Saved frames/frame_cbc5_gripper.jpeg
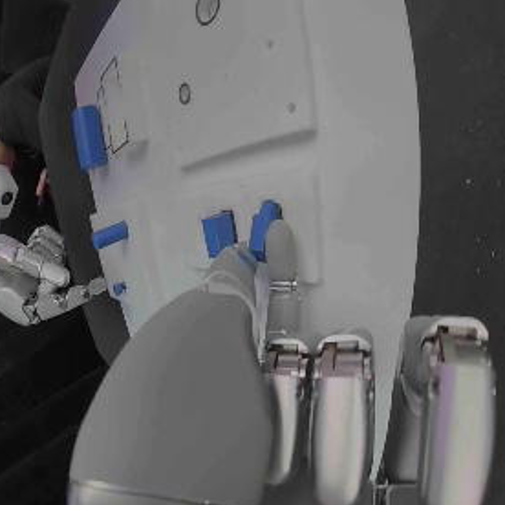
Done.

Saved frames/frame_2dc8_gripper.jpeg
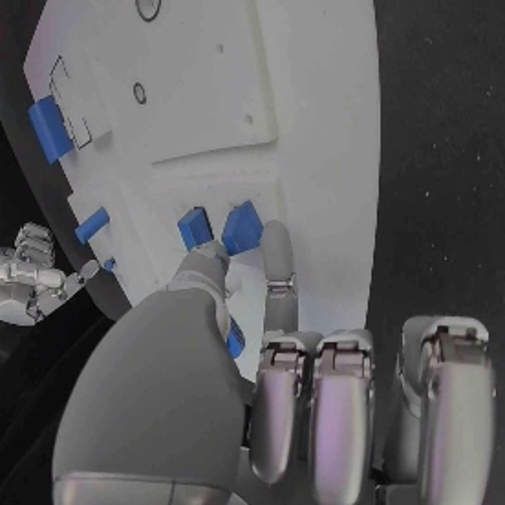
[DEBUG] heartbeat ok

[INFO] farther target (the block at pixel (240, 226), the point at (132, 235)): the point at (132, 235)
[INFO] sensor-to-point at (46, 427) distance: 73.9 centimetres
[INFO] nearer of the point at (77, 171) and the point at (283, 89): the point at (283, 89)
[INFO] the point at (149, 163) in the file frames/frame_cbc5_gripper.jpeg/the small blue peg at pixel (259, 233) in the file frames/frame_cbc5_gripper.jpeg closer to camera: the small blue peg at pixel (259, 233) in the file frames/frame_cbc5_gripper.jpeg
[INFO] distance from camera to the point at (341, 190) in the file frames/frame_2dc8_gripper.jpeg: 12.1 centimetres
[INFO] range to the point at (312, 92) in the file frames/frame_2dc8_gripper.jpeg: 10.5 centimetres
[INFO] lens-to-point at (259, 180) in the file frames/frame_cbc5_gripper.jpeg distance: 14.2 centimetres
